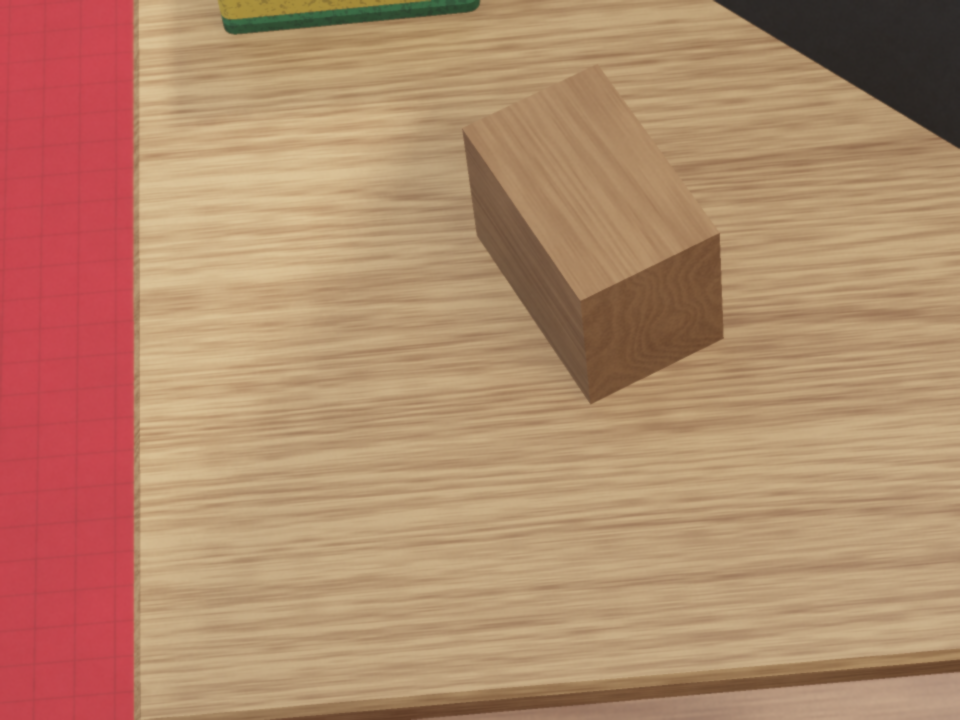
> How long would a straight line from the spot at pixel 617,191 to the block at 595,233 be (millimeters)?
14 millimeters
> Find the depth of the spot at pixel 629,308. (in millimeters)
894 millimeters
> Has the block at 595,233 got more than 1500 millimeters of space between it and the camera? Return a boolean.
False
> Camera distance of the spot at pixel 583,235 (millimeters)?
891 millimeters
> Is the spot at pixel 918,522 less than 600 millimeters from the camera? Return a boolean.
False
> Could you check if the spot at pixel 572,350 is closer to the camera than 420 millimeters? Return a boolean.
False
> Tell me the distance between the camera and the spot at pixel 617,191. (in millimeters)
898 millimeters
